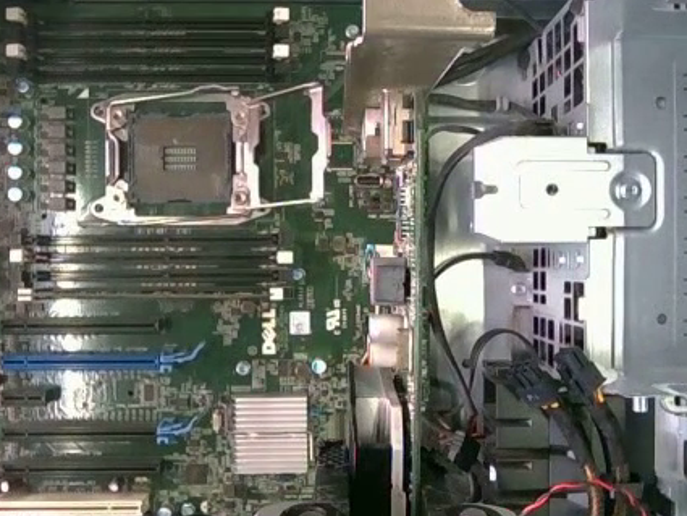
Query: does the camera sit more than 60 centimeters from pixel 107,16
Return JSON.
Result: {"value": false}
Query: Order pixel 337,304 and the metal drive cage near 676,201 by distance to the camera: which is closest? Return JSON.
Result: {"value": "metal drive cage near 676,201"}
Query: So how far away from us is the motherboard near 160,283 in this picture in centimeters? Return JSON.
Result: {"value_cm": 36.7}
